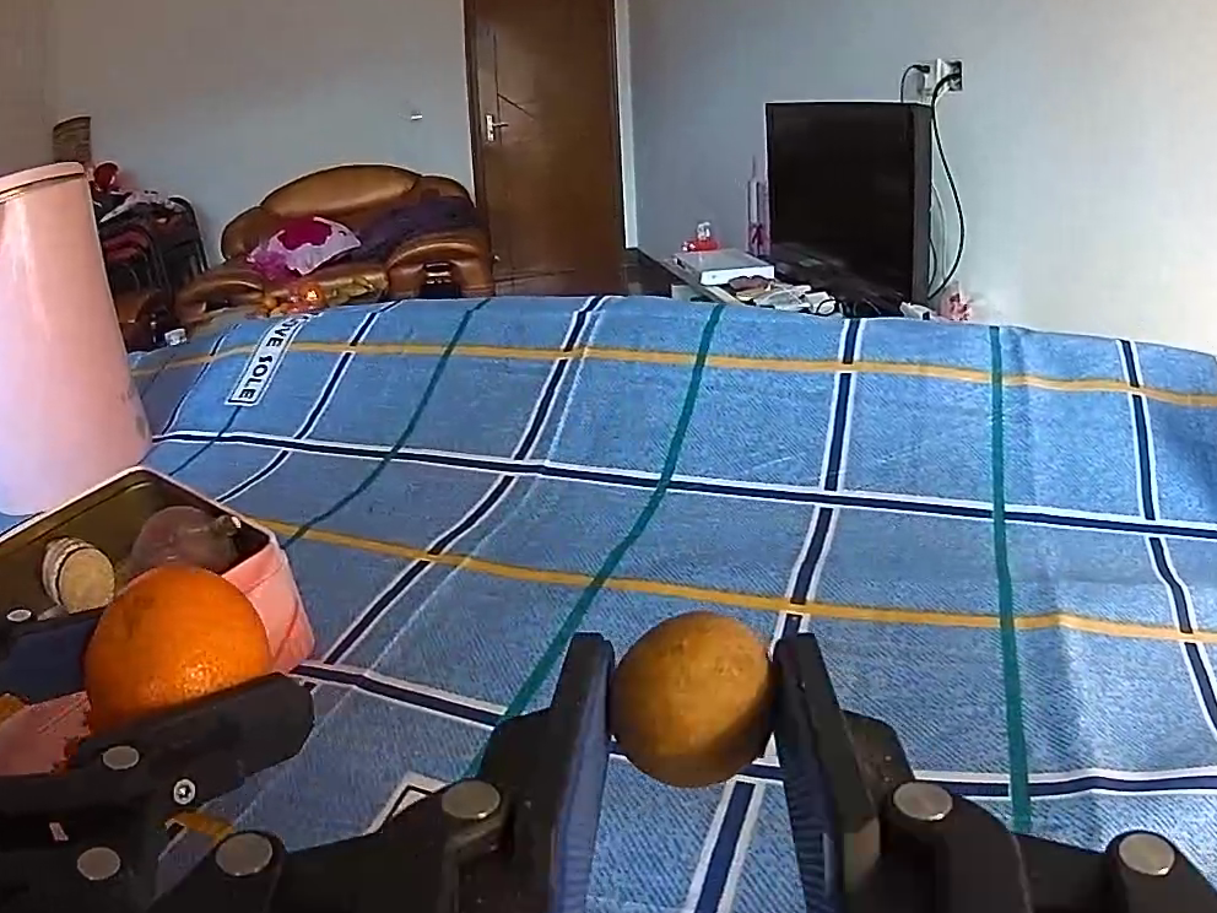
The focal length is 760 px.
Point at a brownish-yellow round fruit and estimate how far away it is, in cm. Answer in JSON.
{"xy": [693, 687], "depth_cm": 10.4}
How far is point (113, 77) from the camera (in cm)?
297.1
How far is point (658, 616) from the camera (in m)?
0.27
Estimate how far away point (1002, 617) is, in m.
0.26
